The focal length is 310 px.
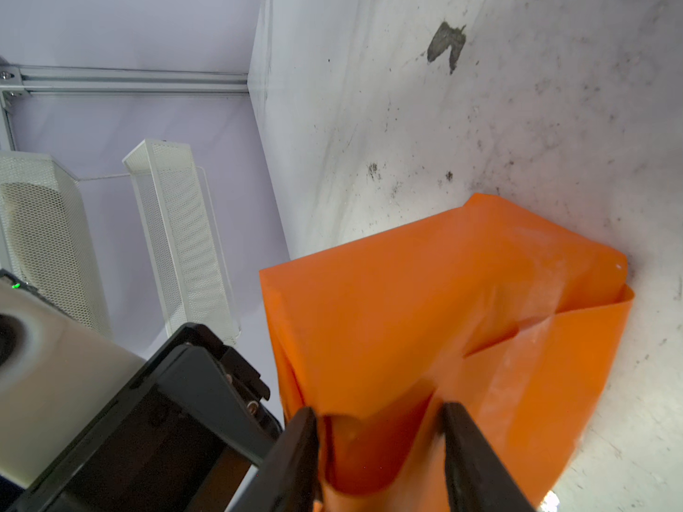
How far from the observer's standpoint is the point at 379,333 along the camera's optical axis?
0.09 metres

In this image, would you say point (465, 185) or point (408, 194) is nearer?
point (465, 185)

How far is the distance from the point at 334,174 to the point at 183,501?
29.3cm

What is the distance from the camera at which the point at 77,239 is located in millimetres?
506

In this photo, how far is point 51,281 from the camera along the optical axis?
0.46 metres

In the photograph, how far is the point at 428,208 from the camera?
0.23 meters

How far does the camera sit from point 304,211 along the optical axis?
1.645 feet

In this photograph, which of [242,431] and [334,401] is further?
[242,431]

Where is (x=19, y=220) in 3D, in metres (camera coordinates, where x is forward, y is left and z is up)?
(0.442, 0.397, 0.044)

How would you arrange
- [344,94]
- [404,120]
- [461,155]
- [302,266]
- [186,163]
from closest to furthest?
[302,266] < [461,155] < [404,120] < [344,94] < [186,163]

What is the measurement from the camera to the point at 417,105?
0.21m

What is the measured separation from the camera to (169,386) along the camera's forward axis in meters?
0.14

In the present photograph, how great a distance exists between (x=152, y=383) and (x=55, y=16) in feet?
1.93

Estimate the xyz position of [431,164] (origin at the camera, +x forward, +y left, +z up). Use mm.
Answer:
(213, -64, 61)

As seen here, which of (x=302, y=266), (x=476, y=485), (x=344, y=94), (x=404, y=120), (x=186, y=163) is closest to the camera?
(x=476, y=485)

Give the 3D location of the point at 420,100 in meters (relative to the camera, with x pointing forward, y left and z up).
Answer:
(0.208, -0.055, 0.101)

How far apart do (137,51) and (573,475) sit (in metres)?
0.76

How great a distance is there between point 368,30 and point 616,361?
264 millimetres

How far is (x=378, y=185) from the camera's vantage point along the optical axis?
11.22 inches

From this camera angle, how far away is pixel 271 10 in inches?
17.06

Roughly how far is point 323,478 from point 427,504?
4.1 centimetres

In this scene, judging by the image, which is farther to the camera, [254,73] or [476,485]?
[254,73]

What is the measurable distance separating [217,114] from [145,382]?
641 mm
